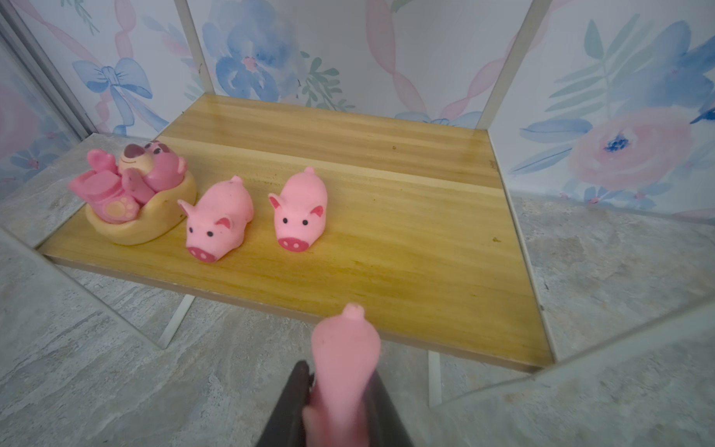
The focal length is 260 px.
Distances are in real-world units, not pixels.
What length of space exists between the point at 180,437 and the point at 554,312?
0.416 meters

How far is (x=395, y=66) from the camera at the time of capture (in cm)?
37.8

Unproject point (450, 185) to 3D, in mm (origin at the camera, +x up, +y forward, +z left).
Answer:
(27, 207, -70)

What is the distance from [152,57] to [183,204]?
16.80 inches

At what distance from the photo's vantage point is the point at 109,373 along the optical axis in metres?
0.239

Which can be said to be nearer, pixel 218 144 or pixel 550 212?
pixel 218 144

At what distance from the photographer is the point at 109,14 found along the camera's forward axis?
36.3cm

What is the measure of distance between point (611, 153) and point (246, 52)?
1.867ft

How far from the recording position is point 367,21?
0.345m

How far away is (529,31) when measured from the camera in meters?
0.210

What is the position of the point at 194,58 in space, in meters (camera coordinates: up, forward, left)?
(0.151, 0.247, 0.160)

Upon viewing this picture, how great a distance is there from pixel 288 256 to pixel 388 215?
0.072m

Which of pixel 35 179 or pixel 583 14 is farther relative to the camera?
pixel 35 179

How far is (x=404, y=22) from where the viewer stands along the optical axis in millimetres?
342

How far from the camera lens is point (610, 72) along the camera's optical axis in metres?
0.360

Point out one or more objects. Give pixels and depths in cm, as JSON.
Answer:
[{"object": "pink pig", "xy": [345, 345], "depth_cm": 8.4}]

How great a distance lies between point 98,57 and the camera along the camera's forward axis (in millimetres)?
408

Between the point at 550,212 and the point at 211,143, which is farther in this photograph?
the point at 550,212
